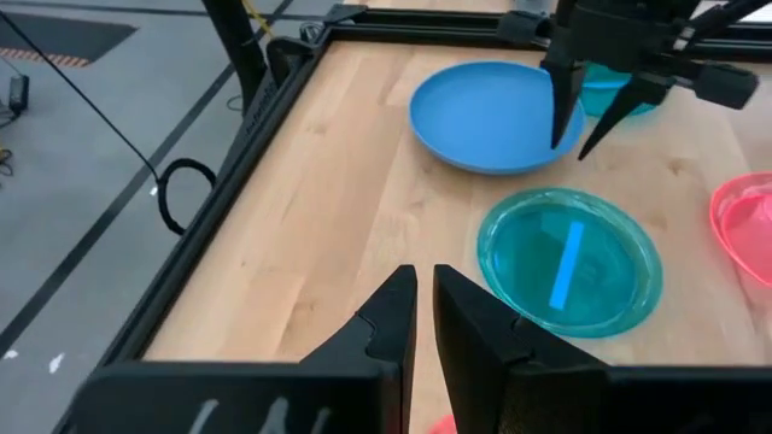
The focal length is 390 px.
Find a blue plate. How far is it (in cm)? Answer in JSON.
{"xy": [495, 115], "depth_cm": 48.3}
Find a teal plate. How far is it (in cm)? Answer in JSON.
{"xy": [567, 261], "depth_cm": 35.8}
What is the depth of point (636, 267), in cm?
34.5
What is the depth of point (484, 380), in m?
0.069
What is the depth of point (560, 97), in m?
0.324
